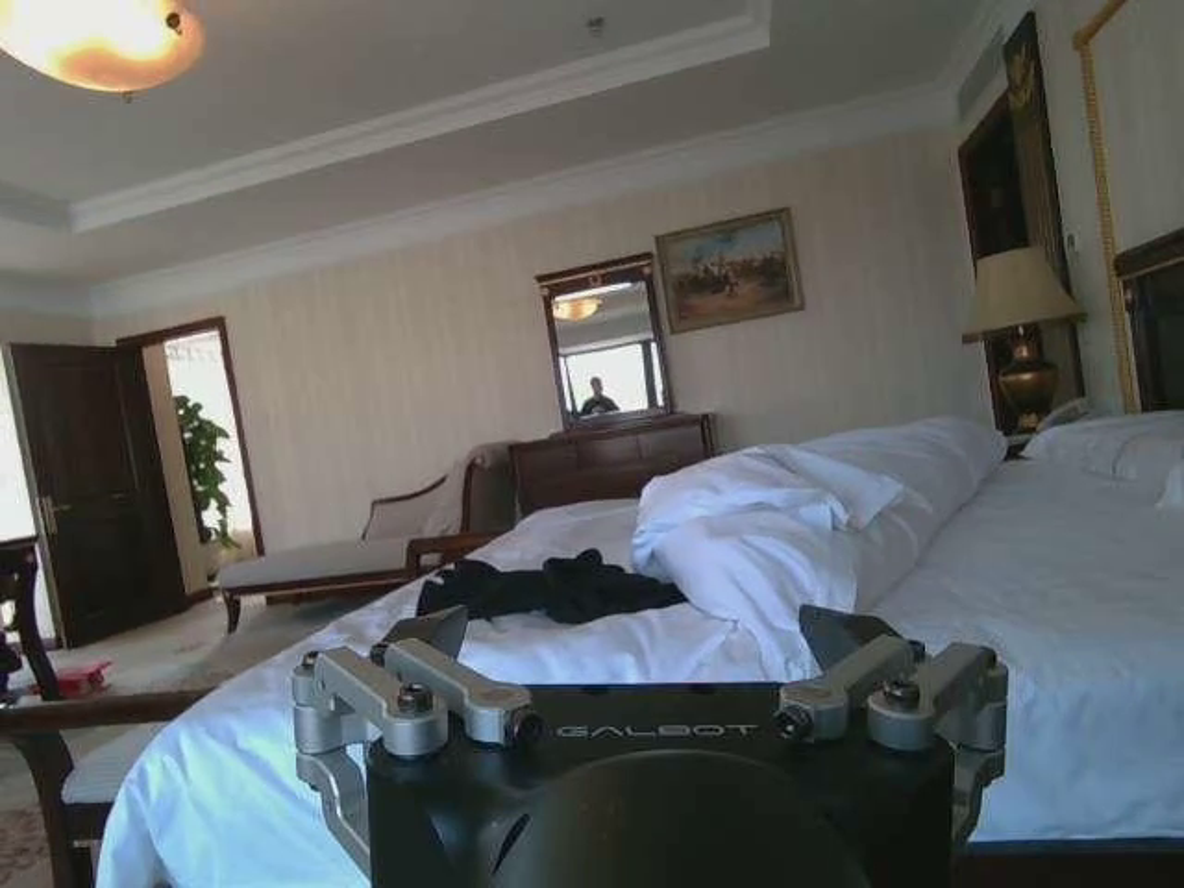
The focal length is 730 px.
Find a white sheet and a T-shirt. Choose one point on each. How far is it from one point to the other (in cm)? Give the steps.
White sheet: pixel (1075, 592), depth ≈ 99.0 cm
T-shirt: pixel (552, 589), depth ≈ 115.6 cm
Difference in the image plane ≈ 72.6 cm
Depth difference = 115.6 - 99.0 = 16.6 cm
Distance = √(difference in the image plane² + depth difference²) = √(72.6² + 16.6²) = 74.5 cm
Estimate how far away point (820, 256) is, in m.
4.21
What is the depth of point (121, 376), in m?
5.14
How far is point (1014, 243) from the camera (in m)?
3.82
